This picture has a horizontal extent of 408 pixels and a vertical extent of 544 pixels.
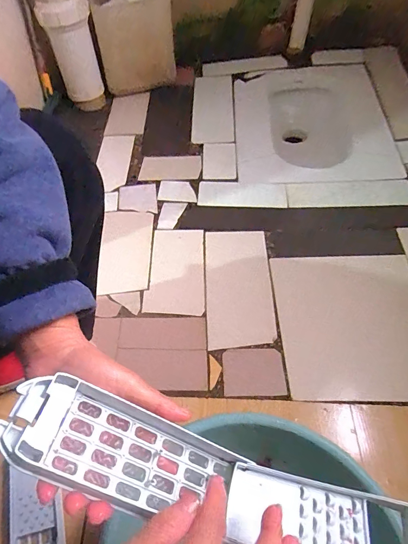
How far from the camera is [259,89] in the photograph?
1276 mm

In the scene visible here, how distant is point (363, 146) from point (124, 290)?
783 millimetres

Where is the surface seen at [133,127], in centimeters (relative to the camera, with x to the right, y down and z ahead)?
(-22.7, -43.5, 115.1)

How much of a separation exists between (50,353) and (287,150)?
1.234 metres

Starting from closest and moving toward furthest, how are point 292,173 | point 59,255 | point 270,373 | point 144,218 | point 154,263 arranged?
point 59,255 → point 270,373 → point 154,263 → point 144,218 → point 292,173

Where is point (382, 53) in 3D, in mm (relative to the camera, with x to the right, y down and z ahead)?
(534, -647, 1233)

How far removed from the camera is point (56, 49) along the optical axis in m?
1.052

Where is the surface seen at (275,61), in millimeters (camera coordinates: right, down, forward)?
(220, -658, 1267)

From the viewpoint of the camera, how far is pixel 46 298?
254 mm

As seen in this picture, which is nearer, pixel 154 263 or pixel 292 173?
pixel 154 263

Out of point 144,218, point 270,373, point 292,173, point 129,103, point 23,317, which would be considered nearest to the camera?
point 23,317

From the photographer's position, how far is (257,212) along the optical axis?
86.7 cm

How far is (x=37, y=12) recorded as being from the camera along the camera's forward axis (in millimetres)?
996

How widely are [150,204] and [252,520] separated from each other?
0.746m

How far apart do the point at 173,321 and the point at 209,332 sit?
7.3 cm

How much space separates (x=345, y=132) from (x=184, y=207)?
29.51 inches

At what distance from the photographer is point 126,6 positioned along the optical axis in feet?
3.507

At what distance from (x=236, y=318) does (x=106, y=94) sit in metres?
0.916

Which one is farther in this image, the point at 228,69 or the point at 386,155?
the point at 228,69

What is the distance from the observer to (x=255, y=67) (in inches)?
49.09

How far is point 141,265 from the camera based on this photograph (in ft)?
2.508

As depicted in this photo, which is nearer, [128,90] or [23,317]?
[23,317]

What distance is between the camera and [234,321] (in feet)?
2.187
